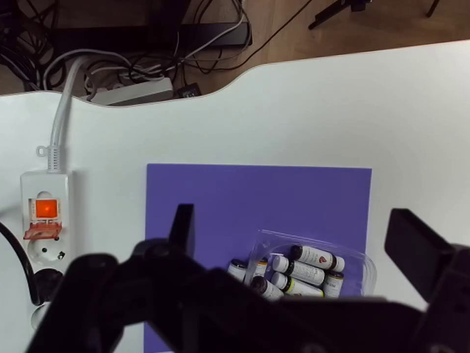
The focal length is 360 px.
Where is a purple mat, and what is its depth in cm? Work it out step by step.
Location: (263, 198)
Edges: (145, 215), (366, 219)
Size in the image = √((366 - 145)² + (219 - 215)²) = 221 px
True size ≈ 32.2 cm
Depth = focal length · true size / size in the image = 360 · 32.2 / 221 = 52.5 cm
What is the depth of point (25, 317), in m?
0.443
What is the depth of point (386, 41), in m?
1.465
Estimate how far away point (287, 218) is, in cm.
50.8
